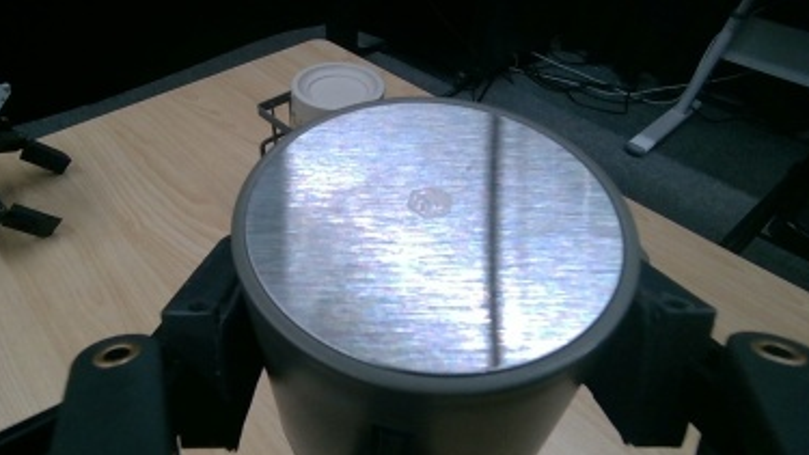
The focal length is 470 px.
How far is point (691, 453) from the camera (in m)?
0.326
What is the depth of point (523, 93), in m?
1.875
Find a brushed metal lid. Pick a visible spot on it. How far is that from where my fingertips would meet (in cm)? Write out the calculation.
Where the fingertips would meet: at (402, 258), depth ≈ 11.2 cm
Brushed metal lid: at (434, 240), depth ≈ 6.8 cm
Ahead = object depth − fingertip depth = 6.8 − 11.2 = -4.4 cm
Right of the fingertips ≈ 0.1 cm
Down from the fingertips ≈ -0.6 cm
Distance = √(ahead² + right² + down²) = √((-4.4)² + 0.1² + (-0.6)²) = 4.4 cm
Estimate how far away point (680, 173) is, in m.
1.556
